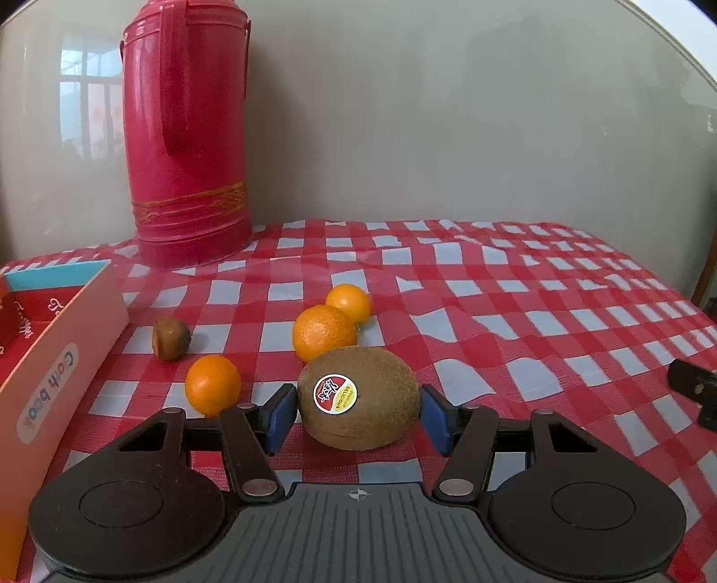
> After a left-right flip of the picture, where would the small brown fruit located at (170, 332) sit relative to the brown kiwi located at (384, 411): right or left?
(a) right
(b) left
a
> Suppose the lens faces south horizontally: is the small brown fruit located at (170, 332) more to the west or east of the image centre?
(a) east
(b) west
a
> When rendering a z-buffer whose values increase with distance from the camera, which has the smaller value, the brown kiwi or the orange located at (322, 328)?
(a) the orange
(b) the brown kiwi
b
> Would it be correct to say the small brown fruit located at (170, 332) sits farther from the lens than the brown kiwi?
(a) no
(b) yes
b
